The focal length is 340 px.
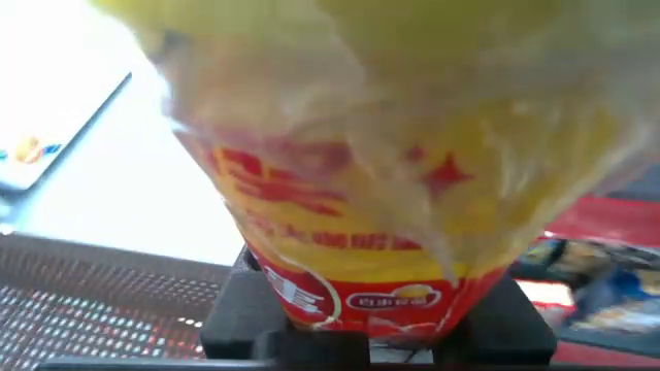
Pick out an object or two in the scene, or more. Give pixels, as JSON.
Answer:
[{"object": "canister", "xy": [392, 206]}]

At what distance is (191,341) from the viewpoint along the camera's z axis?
1.086 feet

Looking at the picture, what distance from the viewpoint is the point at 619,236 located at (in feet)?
0.84

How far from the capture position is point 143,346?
1.091ft

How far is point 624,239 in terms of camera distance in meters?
0.26

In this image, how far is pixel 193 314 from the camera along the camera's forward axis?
0.34 m
